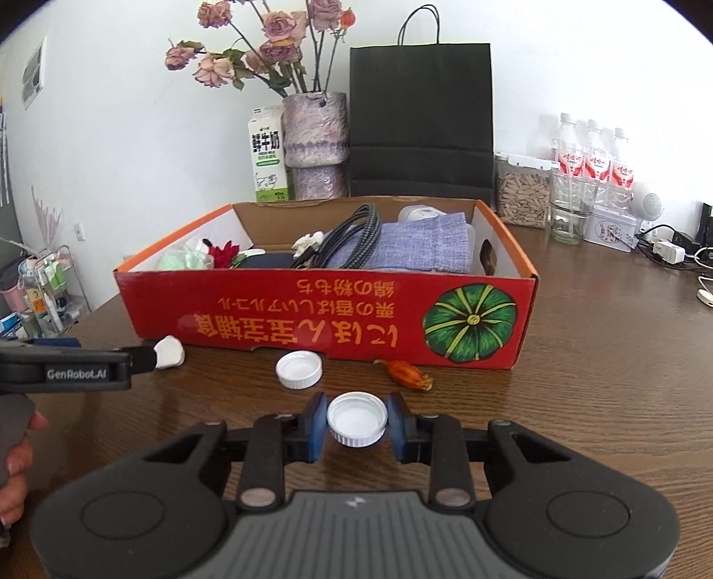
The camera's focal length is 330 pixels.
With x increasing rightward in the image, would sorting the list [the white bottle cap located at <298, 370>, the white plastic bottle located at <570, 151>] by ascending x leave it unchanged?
yes
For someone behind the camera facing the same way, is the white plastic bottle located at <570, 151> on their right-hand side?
yes
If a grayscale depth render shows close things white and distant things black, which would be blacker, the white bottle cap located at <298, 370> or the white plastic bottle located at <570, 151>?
the white plastic bottle
